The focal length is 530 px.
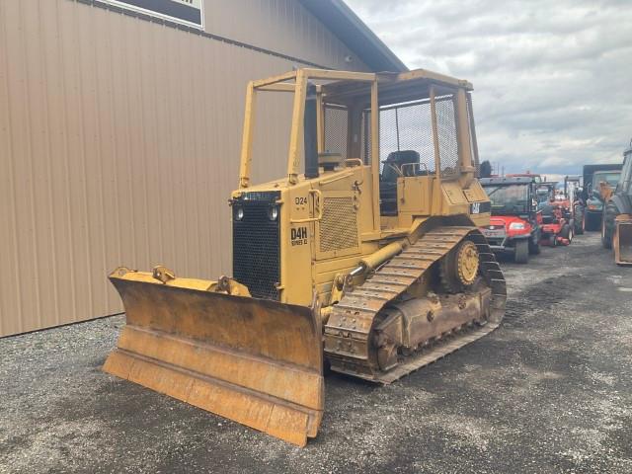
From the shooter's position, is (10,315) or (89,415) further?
(10,315)

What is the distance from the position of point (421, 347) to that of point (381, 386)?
100cm

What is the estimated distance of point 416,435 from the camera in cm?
416

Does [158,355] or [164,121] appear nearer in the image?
[158,355]

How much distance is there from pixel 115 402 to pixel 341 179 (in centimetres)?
321

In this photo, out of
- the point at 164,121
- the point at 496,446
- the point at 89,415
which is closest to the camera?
the point at 496,446

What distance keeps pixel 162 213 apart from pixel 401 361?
5.08 m

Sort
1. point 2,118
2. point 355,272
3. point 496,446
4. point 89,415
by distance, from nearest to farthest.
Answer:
1. point 496,446
2. point 89,415
3. point 355,272
4. point 2,118

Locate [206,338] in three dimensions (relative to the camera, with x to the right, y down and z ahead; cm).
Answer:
(-107, 100, 521)

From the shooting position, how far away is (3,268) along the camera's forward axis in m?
7.11

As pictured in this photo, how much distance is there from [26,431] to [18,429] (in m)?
0.11

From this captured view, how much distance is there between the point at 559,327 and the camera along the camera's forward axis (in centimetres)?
750

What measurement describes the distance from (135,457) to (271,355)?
133 cm

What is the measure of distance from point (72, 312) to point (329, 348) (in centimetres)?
453

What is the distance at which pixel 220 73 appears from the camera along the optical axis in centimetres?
973

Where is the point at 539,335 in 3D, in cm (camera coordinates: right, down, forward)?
(299, 131, 709)

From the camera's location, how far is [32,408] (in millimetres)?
4945

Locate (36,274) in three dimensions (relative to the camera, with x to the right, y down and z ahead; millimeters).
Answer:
(-3905, 517, 7398)

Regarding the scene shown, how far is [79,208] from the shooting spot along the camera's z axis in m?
7.84

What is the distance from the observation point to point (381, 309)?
18.3 ft

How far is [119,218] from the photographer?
8344 millimetres

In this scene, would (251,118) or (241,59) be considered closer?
(251,118)

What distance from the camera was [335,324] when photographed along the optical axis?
5.18m
